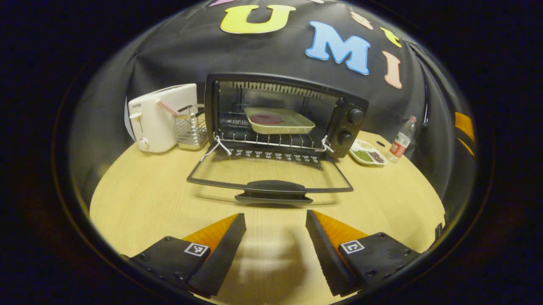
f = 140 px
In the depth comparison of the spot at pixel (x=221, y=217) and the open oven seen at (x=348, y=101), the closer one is the spot at pixel (x=221, y=217).
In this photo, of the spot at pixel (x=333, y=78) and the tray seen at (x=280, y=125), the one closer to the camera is the tray seen at (x=280, y=125).
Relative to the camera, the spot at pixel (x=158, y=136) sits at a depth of 25 cm.
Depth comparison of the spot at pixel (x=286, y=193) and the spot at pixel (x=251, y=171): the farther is the spot at pixel (x=251, y=171).
